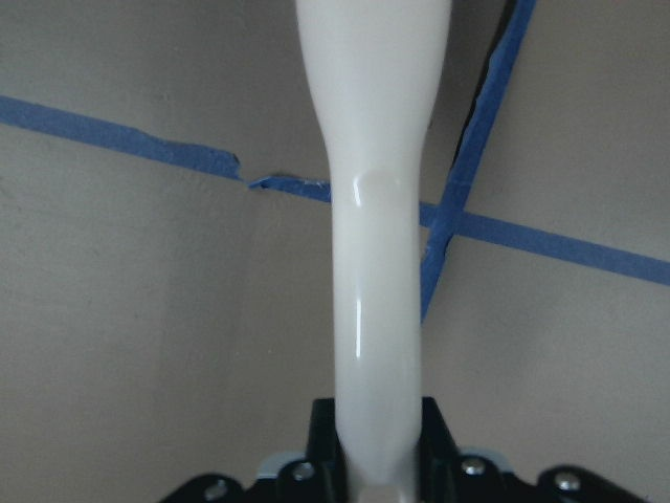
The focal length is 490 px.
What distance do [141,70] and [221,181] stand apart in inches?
1.86

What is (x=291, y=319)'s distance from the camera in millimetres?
208

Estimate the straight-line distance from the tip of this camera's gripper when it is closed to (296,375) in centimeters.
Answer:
6.5

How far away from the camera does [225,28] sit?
16.8 centimetres

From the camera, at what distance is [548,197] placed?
18.9 cm

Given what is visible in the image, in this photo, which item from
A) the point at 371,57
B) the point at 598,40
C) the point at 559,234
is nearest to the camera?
the point at 371,57

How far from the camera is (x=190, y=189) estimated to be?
0.616ft

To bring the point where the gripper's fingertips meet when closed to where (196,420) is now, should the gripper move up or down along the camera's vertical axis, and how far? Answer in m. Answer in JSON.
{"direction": "down", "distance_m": 0.020}

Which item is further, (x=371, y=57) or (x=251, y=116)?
(x=251, y=116)

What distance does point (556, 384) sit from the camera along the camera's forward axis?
0.221 metres

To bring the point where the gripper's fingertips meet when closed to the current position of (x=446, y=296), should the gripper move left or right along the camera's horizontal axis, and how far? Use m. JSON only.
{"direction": "right", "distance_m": 0.034}

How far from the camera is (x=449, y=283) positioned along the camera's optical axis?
0.202m

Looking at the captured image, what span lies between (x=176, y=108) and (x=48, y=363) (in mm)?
129

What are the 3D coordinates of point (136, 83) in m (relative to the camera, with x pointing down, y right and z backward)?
(-0.061, -0.072, -0.174)

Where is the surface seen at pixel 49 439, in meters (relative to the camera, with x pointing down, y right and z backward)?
(0.089, -0.136, -0.230)

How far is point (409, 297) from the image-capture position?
12.4 centimetres

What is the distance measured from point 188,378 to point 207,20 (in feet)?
0.484

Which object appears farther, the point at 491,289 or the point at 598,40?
the point at 491,289

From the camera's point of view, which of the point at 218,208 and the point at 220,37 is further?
the point at 218,208

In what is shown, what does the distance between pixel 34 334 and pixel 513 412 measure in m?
0.218

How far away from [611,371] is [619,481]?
2.67 inches

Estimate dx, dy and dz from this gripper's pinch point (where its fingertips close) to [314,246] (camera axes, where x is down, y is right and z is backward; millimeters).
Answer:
(-60, -21, -36)

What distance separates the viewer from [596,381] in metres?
0.221

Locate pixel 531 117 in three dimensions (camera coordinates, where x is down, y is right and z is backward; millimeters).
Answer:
(-49, 71, -177)

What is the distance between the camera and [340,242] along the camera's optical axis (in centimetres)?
12.6

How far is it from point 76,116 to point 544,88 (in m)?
0.170

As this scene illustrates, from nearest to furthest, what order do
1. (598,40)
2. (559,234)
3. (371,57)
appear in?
1. (371,57)
2. (598,40)
3. (559,234)
